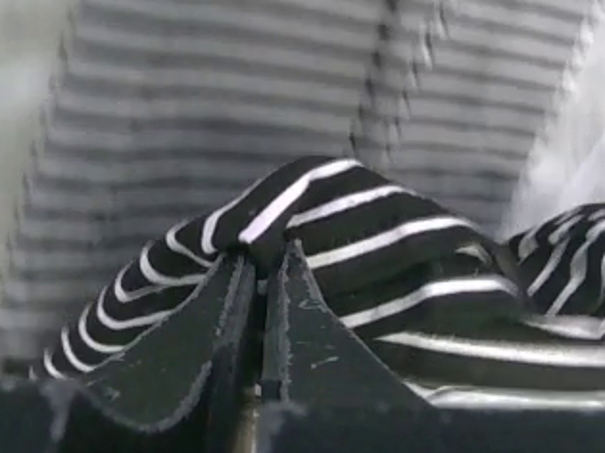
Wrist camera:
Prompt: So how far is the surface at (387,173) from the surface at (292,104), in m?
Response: Approximately 0.051 m

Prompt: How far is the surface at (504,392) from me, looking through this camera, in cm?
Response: Approximately 16.9 cm

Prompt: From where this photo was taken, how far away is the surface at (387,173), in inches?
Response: Approximately 10.8 in

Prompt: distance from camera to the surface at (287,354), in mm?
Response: Approximately 90 mm

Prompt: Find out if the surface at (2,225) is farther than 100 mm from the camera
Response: Yes

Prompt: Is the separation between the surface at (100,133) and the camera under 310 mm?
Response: Yes

